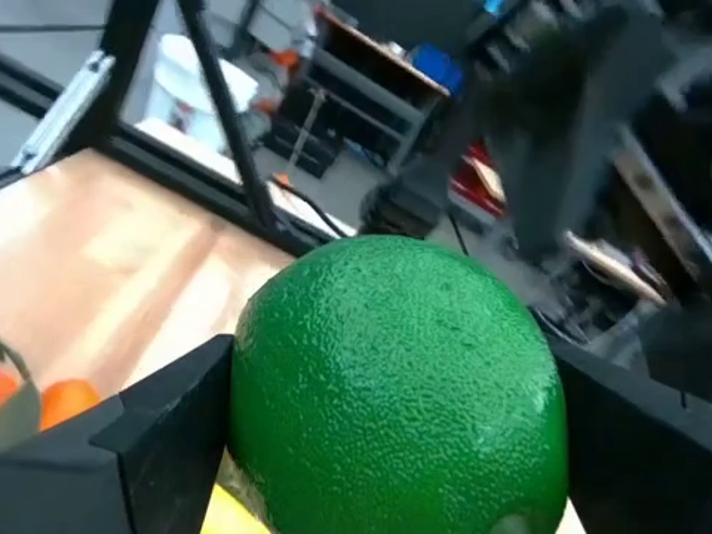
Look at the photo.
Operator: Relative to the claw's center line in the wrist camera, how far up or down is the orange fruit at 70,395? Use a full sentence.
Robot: Looking through the wrist camera, the vertical separation between the gripper's forward line and the orange fruit at 70,395 is 100 mm down.
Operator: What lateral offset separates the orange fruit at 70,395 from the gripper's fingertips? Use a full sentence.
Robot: Laterally, the orange fruit at 70,395 lies away from the gripper tips by 153 mm left.
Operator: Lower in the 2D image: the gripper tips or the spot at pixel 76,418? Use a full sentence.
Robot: The spot at pixel 76,418 is lower in the 2D image.
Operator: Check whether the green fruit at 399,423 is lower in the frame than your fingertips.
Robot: Yes.
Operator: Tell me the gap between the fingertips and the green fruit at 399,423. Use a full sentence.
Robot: The straight-line distance between the gripper tips and the green fruit at 399,423 is 40 mm.
